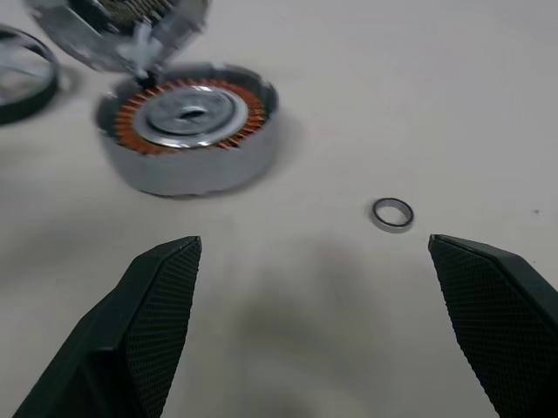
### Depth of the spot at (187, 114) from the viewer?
I'd estimate 17.8 cm.

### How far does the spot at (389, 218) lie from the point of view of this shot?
Around 16.1 cm.

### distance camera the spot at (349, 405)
Roughly 10.3 cm.

